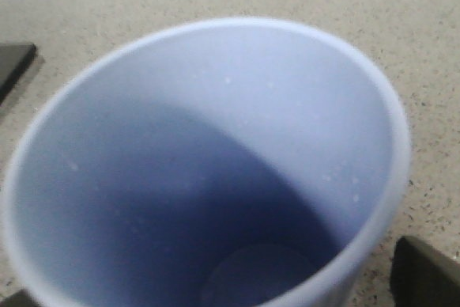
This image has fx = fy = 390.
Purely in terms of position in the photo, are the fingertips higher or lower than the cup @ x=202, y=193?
Lower.
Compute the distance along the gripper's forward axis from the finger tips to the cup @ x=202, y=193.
29 millimetres.
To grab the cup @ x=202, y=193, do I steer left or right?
Left.
